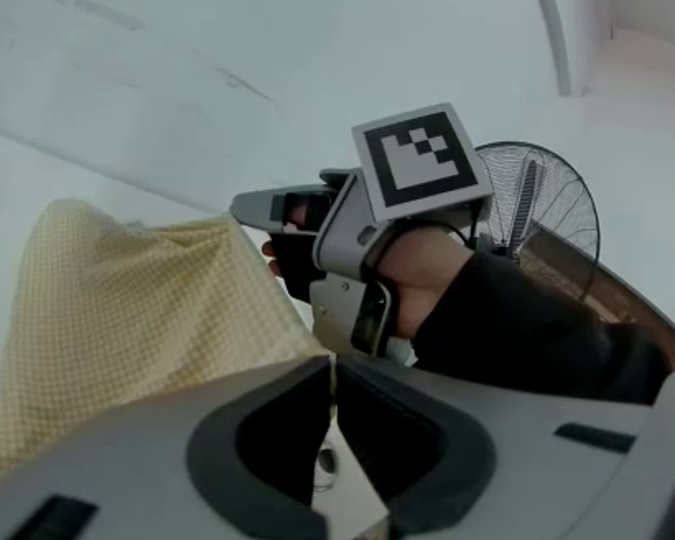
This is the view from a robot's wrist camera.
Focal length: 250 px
The spot at (183, 73) has a depth from the camera of 32.4 centimeters.
From the viewpoint of this photo, the spot at (376, 270) is 13.9 centimeters away.
The depth at the spot at (173, 102) is 35.0 centimeters.
Of the spot at (335, 257) and the spot at (305, 196), the camera is farther from the spot at (305, 196).
